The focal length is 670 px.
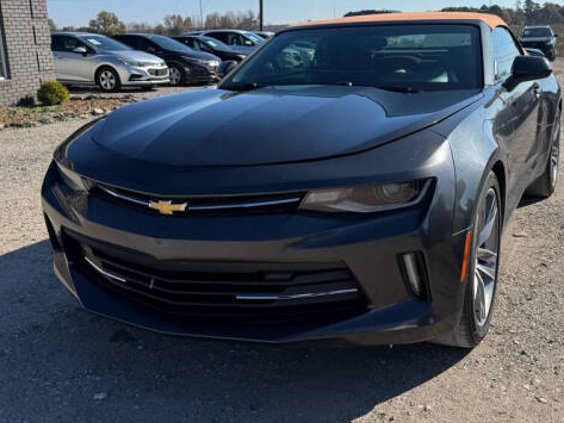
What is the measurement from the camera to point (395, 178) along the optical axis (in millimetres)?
2417

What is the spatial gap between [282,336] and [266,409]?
15.7 inches

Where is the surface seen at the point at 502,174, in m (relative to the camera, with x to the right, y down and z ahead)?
(1.08, -0.18, 3.25)

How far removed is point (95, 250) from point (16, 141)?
24.3ft

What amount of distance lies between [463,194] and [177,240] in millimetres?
1097

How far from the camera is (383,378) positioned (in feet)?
9.40

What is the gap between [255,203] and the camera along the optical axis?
8.05 ft

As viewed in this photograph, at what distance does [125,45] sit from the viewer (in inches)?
682

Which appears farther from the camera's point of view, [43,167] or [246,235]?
[43,167]

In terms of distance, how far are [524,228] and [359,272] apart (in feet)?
9.57

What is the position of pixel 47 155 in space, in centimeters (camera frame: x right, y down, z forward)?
(-288, -69, 829)

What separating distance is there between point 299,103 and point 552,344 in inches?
64.9

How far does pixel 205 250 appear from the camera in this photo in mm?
2437

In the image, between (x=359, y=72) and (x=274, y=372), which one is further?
(x=359, y=72)

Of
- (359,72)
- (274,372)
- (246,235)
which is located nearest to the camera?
(246,235)

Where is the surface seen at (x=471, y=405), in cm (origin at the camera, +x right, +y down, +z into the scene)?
(75, 77, 264)

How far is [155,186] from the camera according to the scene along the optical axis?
2.57 m

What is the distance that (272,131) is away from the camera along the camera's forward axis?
279 centimetres

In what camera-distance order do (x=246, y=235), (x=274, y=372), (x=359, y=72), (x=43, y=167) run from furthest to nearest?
(x=43, y=167) → (x=359, y=72) → (x=274, y=372) → (x=246, y=235)

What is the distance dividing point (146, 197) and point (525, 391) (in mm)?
1724

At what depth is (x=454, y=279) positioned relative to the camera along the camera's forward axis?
2.52 meters

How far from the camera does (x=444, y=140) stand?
2632 mm

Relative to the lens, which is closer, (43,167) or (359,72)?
(359,72)
